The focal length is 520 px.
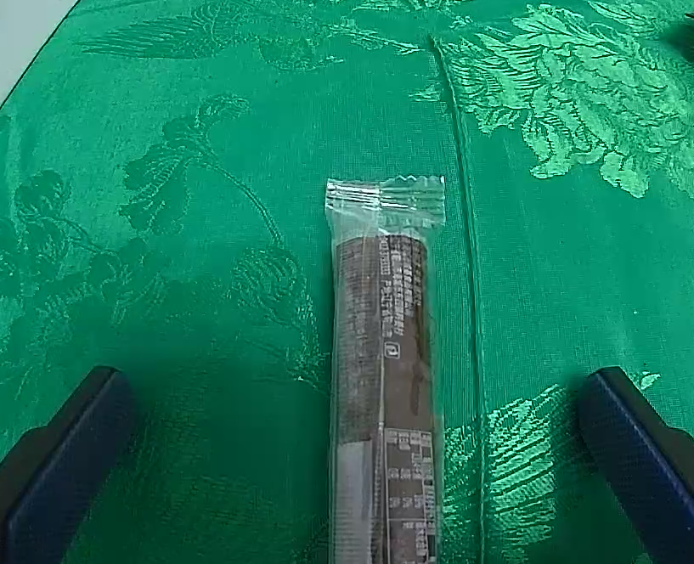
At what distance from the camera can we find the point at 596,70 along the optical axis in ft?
0.590

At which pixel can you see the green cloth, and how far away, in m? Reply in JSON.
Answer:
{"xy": [220, 114], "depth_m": 0.168}

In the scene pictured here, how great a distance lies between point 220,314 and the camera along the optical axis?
134 millimetres

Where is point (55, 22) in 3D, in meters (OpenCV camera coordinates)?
(-0.140, -0.119, 0.199)

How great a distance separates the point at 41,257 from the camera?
0.142m

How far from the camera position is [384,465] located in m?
0.106

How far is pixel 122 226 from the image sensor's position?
0.483ft

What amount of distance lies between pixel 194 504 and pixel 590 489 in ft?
0.303

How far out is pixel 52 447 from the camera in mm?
79

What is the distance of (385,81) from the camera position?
17.5 cm

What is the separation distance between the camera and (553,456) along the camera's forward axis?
11.4 cm

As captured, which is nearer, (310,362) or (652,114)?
(310,362)

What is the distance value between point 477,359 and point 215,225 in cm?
8.1

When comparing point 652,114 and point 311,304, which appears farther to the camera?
point 652,114

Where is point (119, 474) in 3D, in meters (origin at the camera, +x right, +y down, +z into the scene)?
(-0.054, 0.048, 0.113)

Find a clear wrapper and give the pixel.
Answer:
[386,429]

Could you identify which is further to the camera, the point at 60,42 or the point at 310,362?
the point at 60,42

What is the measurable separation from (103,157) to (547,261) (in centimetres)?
14.5

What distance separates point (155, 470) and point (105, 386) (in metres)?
0.026
